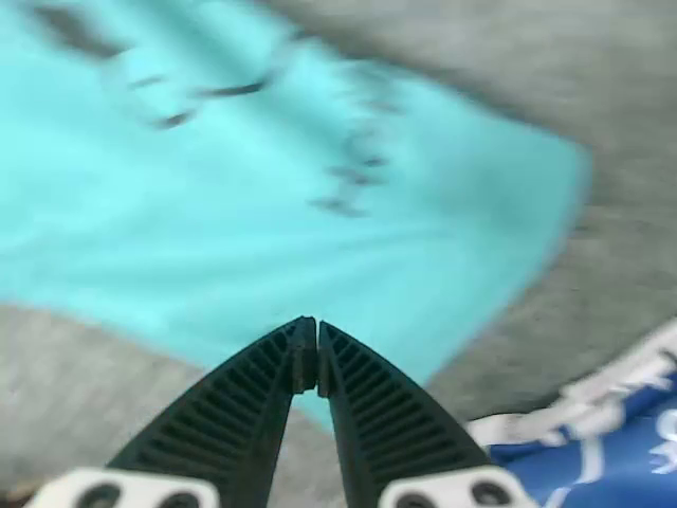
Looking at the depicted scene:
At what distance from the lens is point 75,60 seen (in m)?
0.159

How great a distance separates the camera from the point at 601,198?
17.3 cm

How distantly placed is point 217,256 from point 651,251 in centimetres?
16.8

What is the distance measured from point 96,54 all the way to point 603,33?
0.535 ft

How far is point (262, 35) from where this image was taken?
0.154 m

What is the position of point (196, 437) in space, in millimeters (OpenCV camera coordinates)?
(-28, 33, 87)

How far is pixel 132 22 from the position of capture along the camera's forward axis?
0.502ft

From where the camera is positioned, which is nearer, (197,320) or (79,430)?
(197,320)

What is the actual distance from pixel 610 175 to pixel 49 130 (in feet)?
0.656

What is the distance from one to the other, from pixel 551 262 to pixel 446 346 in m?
0.056

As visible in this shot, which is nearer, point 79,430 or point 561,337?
point 561,337

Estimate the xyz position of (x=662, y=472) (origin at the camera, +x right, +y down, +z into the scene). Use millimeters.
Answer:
(125, 87, 189)

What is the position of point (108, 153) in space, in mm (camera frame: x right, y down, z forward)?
(-87, -36, 173)

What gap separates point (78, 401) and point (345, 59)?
0.664ft

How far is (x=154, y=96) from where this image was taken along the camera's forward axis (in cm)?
16.3

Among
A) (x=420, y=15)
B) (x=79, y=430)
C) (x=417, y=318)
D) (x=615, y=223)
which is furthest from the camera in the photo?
(x=79, y=430)

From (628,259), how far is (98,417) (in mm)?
250

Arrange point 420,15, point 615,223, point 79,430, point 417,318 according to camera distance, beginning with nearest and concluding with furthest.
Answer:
point 420,15
point 615,223
point 417,318
point 79,430

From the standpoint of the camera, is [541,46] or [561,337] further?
[561,337]

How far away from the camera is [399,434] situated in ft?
0.295

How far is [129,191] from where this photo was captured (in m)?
0.180

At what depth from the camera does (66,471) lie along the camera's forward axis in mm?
257

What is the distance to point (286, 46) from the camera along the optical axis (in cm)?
15.5
